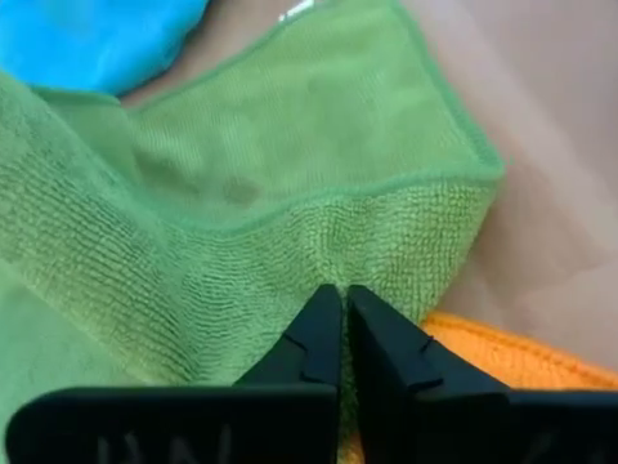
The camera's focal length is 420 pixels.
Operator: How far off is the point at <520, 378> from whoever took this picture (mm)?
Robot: 110
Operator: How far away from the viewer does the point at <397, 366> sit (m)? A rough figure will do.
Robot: 0.06
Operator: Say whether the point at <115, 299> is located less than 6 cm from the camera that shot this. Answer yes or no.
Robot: no
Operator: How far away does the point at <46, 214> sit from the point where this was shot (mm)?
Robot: 124
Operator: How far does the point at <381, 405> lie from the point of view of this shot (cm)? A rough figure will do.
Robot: 7
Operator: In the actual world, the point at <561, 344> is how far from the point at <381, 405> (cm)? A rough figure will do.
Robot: 8
